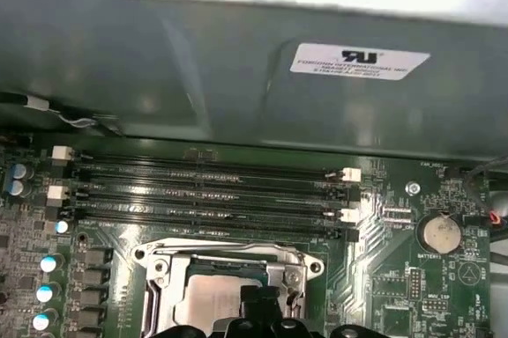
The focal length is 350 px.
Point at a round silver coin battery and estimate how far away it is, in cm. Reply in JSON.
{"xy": [441, 232], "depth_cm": 18.4}
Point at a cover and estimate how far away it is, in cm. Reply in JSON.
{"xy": [159, 275], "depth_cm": 18.1}
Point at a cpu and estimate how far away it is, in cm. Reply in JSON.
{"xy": [213, 296], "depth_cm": 17.7}
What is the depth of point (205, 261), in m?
0.183
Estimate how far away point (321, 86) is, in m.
0.104
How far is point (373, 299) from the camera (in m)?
0.186
